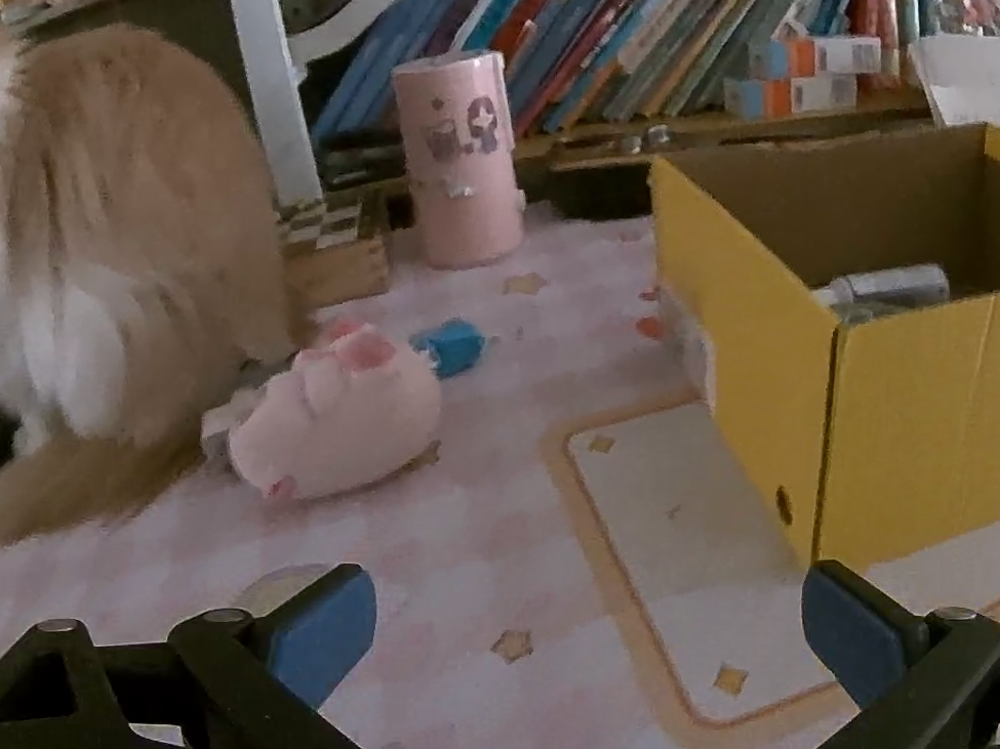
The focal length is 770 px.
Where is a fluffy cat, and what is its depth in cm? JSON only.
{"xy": [45, 224], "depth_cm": 32.7}
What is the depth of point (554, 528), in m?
0.338
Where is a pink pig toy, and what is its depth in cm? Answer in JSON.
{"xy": [327, 414], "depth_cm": 33.5}
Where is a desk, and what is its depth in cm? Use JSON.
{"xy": [486, 604], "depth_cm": 30.4}
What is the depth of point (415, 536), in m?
0.341
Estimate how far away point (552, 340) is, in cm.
47.9
